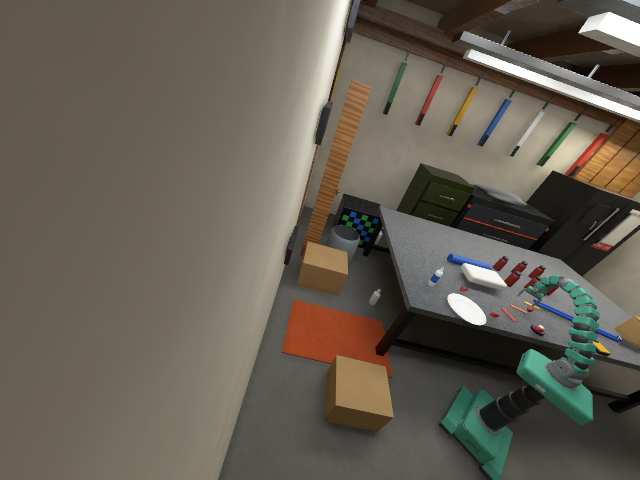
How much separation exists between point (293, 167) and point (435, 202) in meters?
3.392

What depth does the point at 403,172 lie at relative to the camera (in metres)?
4.248

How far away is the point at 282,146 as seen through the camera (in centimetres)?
50.3

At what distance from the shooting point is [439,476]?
1.780 metres

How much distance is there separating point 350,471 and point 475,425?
1.083 m

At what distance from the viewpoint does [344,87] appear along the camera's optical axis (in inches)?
142.37

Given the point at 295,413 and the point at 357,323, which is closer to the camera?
the point at 295,413

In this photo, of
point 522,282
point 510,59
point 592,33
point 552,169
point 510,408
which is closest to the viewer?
point 592,33

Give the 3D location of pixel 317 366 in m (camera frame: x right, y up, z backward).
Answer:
(-0.023, -1.175, -2.201)

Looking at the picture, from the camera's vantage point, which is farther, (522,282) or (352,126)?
(522,282)

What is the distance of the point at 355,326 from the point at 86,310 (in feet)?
9.100

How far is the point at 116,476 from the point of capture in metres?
0.181

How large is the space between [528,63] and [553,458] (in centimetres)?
351.6

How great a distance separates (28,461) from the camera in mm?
101

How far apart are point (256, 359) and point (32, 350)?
7.550ft

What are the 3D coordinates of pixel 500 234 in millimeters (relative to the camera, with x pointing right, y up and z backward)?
(2875, 88, -3774)

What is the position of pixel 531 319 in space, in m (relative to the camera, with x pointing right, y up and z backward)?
(2.013, -0.757, -2.254)

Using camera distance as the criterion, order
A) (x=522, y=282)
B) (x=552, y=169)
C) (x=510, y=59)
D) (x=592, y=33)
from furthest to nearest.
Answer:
(x=552, y=169), (x=522, y=282), (x=510, y=59), (x=592, y=33)

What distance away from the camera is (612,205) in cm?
333.3

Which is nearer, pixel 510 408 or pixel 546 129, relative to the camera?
pixel 510 408

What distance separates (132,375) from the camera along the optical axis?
0.537ft

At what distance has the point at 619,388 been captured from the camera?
3.041 m

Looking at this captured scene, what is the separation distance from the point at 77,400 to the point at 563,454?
363.8 cm
